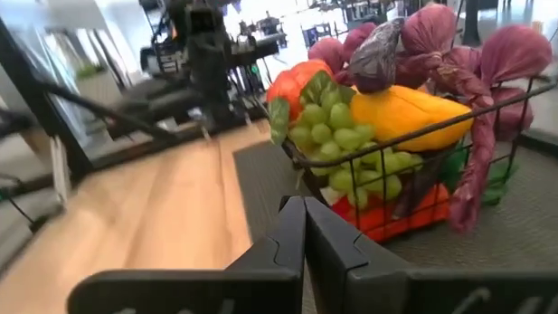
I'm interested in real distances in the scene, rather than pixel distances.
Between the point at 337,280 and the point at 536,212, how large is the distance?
0.317 metres

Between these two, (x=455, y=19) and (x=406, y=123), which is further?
(x=455, y=19)

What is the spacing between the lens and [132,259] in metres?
0.377

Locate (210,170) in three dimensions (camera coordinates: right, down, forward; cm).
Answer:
(-13.0, 2.6, 55.5)

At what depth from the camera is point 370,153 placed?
8.79 inches

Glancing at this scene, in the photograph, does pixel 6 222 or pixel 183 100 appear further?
pixel 183 100

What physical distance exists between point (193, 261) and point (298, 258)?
319 millimetres

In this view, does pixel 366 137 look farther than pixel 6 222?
No

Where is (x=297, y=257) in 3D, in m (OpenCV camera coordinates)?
(0.004, 0.022, 0.063)

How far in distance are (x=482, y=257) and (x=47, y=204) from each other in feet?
2.473

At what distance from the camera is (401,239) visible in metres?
0.293

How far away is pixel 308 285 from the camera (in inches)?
10.79

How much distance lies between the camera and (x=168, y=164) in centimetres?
63.8

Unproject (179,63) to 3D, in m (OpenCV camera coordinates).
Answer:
(-0.179, -0.168, 0.525)

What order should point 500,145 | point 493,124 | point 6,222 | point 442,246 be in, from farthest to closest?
point 6,222 > point 500,145 > point 442,246 > point 493,124

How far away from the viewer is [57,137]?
2.145 ft

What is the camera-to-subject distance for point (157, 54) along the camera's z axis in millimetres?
505

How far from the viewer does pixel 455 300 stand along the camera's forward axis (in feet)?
0.116

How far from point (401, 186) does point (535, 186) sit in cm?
17.0

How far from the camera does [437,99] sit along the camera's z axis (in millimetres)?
253

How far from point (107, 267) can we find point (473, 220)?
41.5 cm

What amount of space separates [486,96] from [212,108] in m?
0.588

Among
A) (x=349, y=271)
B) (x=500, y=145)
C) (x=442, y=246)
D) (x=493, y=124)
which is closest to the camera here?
(x=349, y=271)
